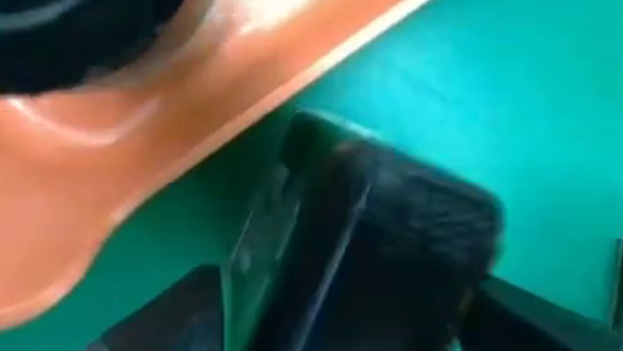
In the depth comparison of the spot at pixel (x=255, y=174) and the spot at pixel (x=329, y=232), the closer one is the spot at pixel (x=329, y=232).
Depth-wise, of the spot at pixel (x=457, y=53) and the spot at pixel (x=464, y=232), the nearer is the spot at pixel (x=464, y=232).
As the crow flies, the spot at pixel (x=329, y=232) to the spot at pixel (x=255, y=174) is 3 inches.
